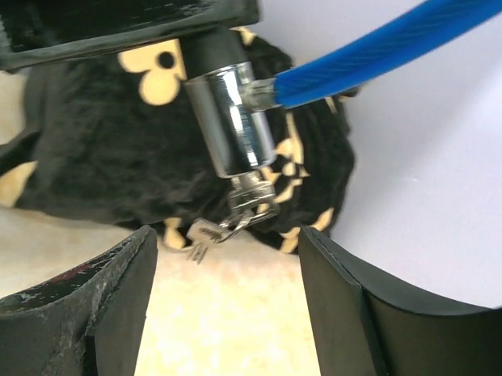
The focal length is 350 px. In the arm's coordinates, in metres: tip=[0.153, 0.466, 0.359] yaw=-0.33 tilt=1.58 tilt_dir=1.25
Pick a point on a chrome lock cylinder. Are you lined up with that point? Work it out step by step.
Chrome lock cylinder: at (232, 121)
Going straight down, the gripper lands at: (230, 232)
Gap right in the image ≈ -0.028 m
Gap up in the image ≈ 0.019 m
Image right, in the arm's axes = (cos(yaw), sin(yaw)) = (cos(-0.33), sin(-0.33)) = (0.946, -0.324)
Image up, in the arm's axes = (-sin(yaw), cos(yaw)) = (0.324, 0.946)
Move = gap right · image right + gap up · image up = -0.028 · (0.946, -0.324) + 0.019 · (0.324, 0.946) = (-0.020, 0.027) m
Goal = tip + move = (0.153, 0.466) + (-0.020, 0.027) = (0.133, 0.493) m
Distance to move = √((-0.020)² + 0.027²) = 0.034 m
Lined up (within 0.02 m)? 0.034 ≥ 0.02, so no
